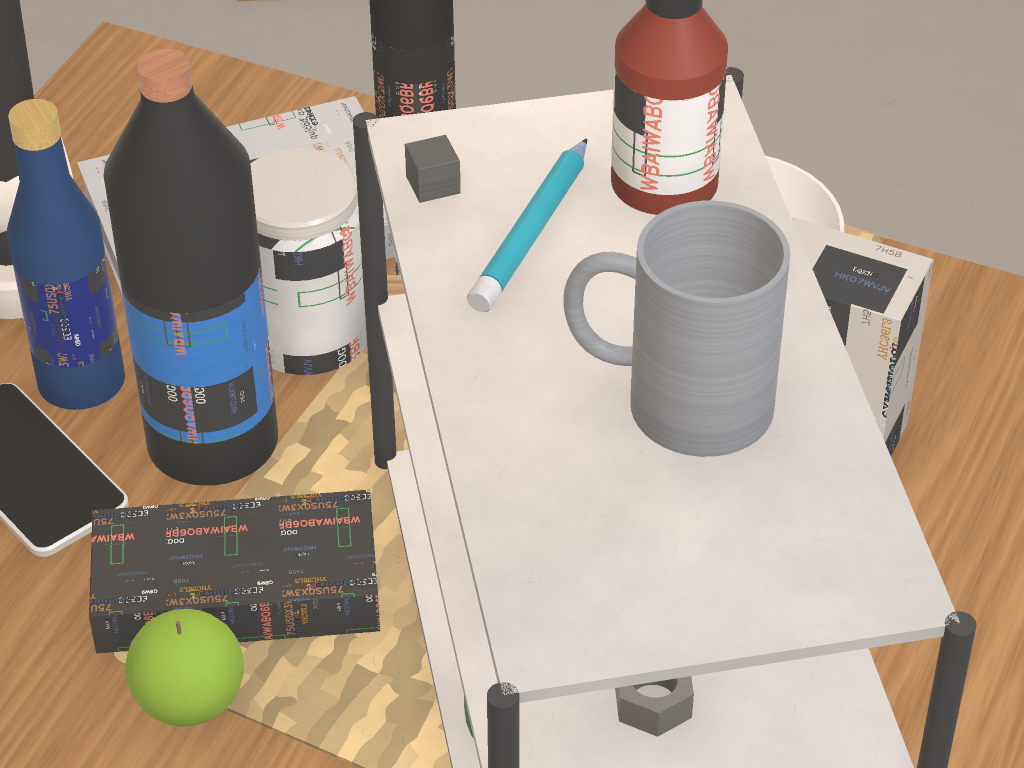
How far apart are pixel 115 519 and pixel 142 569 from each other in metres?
0.047

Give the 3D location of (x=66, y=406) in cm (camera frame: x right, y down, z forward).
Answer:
(-30.2, 1.5, 164.4)

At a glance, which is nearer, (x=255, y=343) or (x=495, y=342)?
(x=495, y=342)

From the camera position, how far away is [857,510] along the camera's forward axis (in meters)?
1.188

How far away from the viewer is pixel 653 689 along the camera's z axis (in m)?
1.286

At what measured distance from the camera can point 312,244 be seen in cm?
157.8

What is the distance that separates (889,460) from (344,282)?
512 mm

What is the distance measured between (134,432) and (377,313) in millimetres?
226

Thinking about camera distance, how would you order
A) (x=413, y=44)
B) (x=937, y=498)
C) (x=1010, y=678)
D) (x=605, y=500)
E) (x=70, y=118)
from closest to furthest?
(x=605, y=500) < (x=1010, y=678) < (x=937, y=498) < (x=413, y=44) < (x=70, y=118)

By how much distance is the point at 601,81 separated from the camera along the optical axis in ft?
11.131

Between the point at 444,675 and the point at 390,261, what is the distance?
38.9 cm

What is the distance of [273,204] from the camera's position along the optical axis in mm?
1580

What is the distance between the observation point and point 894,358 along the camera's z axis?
4.944 feet

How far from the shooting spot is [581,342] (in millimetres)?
1224

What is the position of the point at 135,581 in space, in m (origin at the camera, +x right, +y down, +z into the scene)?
(-0.230, 0.121, 1.486)

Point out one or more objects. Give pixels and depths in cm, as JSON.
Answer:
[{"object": "jar", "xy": [310, 259], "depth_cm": 158.3}, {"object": "bottle", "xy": [61, 269], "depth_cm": 155.7}]

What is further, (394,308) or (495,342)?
(394,308)

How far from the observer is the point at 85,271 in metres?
1.568
